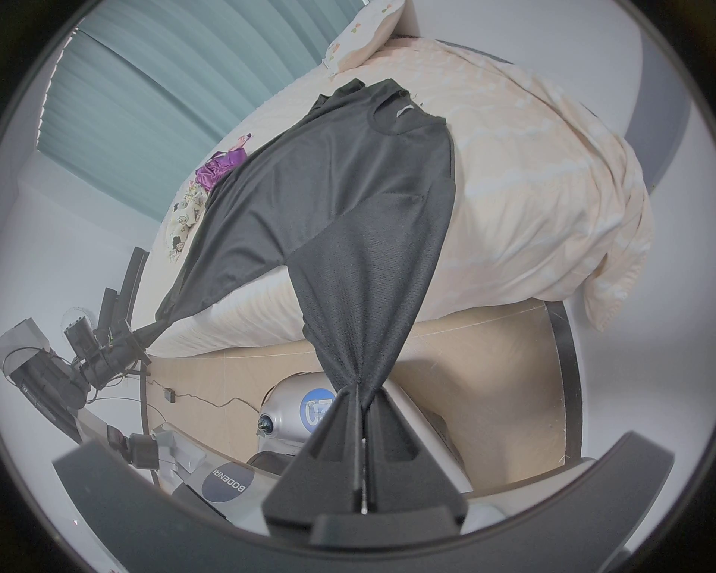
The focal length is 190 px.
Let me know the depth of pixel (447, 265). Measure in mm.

202 millimeters

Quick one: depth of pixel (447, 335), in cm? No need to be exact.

52 centimeters

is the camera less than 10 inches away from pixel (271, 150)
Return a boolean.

False

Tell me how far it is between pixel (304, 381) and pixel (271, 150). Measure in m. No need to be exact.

0.55 meters

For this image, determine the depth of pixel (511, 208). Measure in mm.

148 millimeters

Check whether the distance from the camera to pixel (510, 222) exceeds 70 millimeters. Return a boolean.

True

